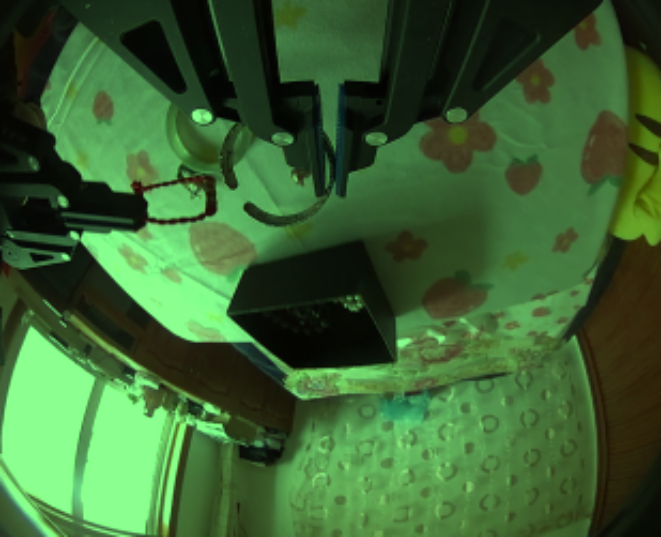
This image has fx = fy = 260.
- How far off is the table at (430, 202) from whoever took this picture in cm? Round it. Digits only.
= 18
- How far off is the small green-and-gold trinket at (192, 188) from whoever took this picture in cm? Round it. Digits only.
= 18
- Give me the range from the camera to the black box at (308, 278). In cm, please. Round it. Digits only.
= 20
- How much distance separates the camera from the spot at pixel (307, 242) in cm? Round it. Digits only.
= 22
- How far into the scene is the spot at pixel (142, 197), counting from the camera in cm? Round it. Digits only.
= 11
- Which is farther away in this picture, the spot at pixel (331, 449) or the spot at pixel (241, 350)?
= spot at pixel (331, 449)
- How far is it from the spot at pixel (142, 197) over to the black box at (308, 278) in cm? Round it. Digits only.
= 13
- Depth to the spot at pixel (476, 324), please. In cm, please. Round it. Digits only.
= 71
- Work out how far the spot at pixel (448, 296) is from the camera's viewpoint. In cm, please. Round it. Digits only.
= 25
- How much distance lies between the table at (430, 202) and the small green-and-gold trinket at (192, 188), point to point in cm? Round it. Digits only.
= 19
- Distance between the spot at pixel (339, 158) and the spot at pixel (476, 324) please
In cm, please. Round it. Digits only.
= 81
